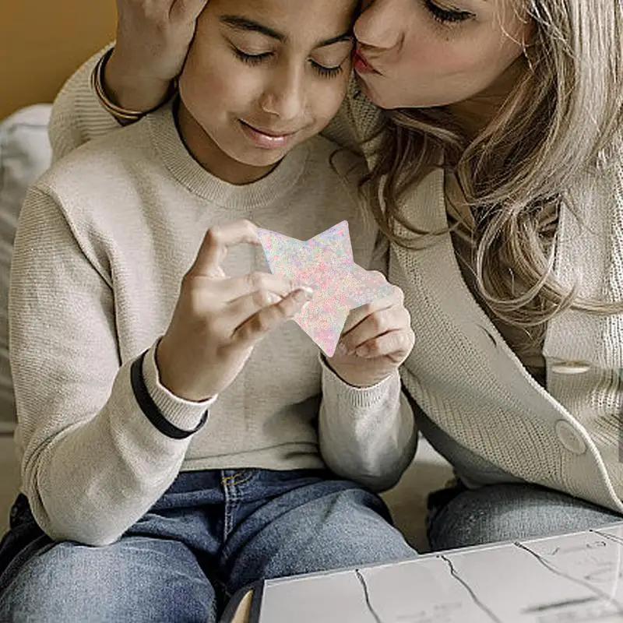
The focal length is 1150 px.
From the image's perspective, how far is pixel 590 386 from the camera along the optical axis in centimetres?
113

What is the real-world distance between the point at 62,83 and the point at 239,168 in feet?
2.31

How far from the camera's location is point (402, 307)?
101 cm

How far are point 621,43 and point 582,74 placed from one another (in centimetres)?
5

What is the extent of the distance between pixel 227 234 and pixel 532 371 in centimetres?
41

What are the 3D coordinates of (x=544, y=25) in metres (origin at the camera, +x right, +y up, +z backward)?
(0.20, 0.25, -1.00)

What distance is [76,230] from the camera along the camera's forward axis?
1064 mm

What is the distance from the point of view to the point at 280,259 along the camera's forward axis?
0.96m

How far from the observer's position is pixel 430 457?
4.76 ft

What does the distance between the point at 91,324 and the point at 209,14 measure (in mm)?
301

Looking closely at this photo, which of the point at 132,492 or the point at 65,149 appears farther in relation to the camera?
the point at 65,149

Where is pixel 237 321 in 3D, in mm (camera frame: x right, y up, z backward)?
(-57, -8, -887)

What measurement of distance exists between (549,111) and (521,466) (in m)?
0.36

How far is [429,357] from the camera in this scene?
1175 millimetres

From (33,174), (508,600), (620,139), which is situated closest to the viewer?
(508,600)

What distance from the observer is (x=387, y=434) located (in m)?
1.16

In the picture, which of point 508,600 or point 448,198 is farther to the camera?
point 448,198

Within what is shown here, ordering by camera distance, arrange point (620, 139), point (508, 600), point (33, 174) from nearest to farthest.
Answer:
1. point (508, 600)
2. point (620, 139)
3. point (33, 174)

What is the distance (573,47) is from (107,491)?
56 centimetres

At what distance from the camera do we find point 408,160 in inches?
45.3

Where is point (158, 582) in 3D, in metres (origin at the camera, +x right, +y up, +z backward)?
(-0.13, -0.24, -1.00)

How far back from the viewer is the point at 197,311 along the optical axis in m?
0.89
